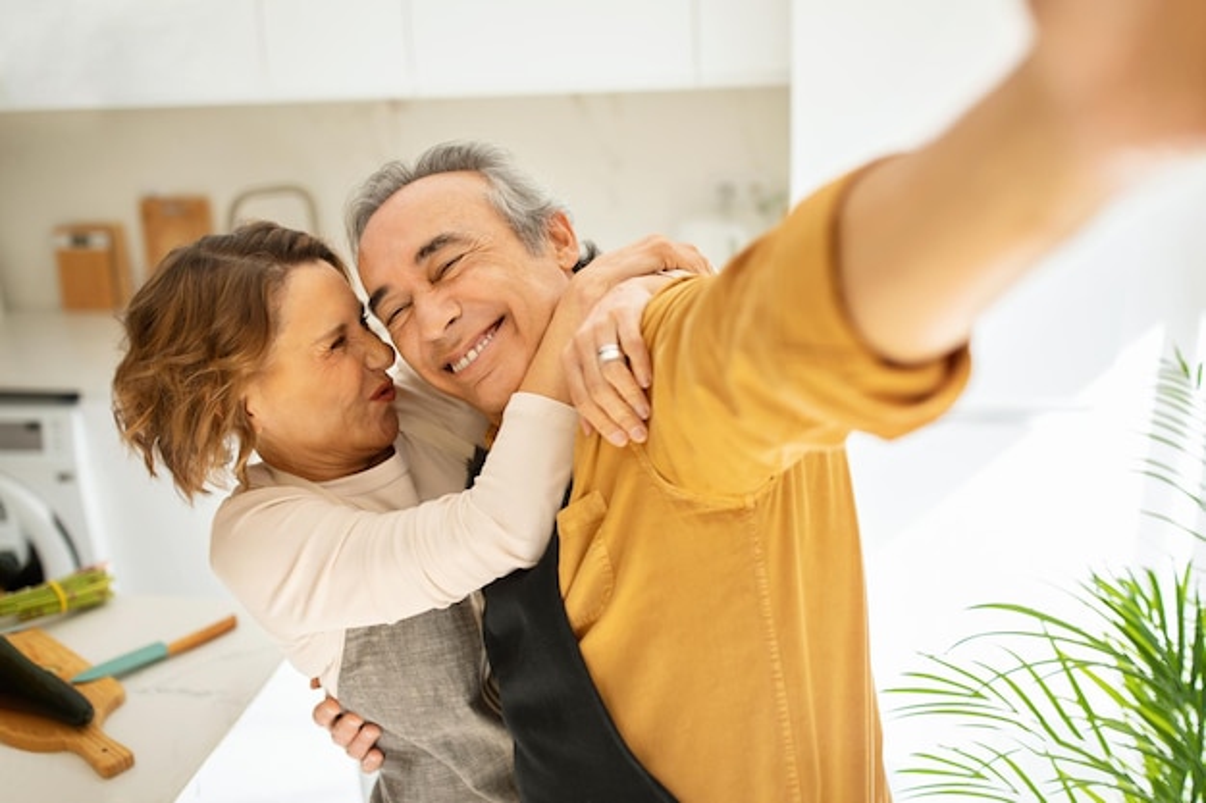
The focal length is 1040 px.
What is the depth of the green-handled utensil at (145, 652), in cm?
154.9
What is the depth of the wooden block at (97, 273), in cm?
371.5
